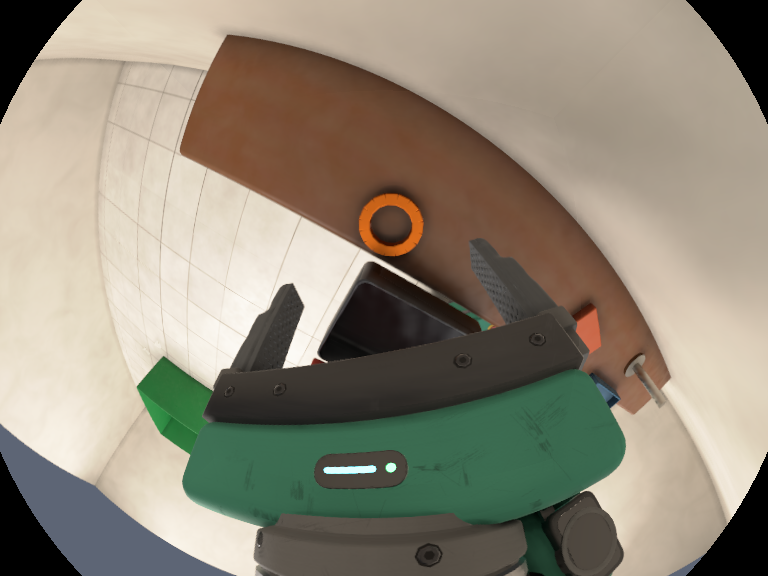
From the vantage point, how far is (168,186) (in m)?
0.978

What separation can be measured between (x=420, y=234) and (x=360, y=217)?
6.1cm

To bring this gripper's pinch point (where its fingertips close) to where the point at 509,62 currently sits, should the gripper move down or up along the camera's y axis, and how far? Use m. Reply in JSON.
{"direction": "up", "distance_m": 0.088}

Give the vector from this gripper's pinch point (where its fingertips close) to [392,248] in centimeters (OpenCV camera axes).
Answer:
(1.0, -3.2, 9.7)

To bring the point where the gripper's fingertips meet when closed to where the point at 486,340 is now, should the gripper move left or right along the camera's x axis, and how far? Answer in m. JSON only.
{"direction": "right", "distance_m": 0.028}

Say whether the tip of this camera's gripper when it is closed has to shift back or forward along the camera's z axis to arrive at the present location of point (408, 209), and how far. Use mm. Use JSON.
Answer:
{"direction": "forward", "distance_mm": 77}

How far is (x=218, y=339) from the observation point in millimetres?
1466

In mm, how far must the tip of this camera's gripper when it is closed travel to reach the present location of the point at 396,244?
104

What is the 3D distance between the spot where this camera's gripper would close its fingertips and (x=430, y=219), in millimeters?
120

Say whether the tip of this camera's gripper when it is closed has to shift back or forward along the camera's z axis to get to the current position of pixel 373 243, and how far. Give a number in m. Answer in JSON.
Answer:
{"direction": "forward", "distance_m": 0.096}

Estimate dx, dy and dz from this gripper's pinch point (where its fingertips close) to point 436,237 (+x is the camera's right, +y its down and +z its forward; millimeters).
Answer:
(56, -44, 99)

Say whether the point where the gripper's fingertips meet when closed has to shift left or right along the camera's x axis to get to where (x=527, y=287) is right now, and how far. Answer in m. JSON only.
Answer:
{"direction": "right", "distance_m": 0.060}

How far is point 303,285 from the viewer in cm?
120.0

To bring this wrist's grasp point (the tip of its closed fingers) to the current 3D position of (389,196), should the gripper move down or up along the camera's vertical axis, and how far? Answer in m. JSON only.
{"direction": "up", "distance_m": 0.078}

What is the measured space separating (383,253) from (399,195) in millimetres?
61

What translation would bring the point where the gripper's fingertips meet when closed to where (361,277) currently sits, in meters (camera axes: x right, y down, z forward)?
(-0.019, -0.002, 0.079)

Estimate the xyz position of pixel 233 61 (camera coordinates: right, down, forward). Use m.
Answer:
(-0.171, -0.257, 0.165)

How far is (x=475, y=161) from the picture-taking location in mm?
212

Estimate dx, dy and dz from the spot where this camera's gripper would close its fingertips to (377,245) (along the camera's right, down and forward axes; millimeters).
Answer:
(-5, -35, 96)

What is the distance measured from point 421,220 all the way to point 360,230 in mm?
60
